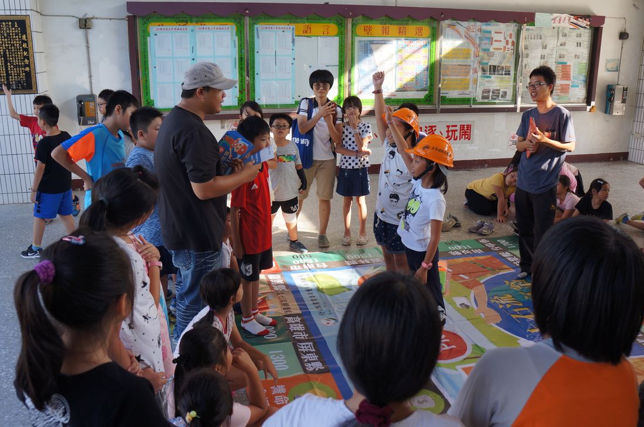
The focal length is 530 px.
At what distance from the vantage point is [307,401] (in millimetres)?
1053

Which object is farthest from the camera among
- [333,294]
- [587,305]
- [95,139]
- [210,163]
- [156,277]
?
[333,294]

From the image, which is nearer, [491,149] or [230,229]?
[230,229]

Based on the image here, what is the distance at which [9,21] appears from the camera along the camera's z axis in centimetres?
568

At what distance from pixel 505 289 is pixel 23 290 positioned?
3.47m

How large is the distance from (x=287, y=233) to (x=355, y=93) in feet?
9.64

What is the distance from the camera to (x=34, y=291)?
1079 mm

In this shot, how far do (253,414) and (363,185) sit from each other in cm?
275

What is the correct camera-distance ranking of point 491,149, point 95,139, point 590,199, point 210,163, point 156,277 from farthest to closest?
point 491,149
point 590,199
point 95,139
point 210,163
point 156,277

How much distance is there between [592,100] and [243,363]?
789 cm

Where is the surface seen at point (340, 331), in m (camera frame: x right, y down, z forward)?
(0.04, 0.22, 1.00)

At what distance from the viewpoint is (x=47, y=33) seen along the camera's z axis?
6149 mm

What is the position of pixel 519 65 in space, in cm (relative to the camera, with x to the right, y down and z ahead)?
(294, -221, 783)

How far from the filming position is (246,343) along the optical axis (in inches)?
113

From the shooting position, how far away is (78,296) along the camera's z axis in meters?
1.13

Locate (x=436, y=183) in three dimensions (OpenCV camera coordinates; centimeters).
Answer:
(63, -17, 291)

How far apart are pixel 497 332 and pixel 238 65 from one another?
16.0ft

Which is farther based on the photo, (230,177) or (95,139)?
(95,139)

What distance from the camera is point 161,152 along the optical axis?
2467 mm

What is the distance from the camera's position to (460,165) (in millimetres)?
8002

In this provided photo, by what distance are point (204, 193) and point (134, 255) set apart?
689 mm

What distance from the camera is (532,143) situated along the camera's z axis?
3840 mm

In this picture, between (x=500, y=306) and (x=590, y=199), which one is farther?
(x=590, y=199)
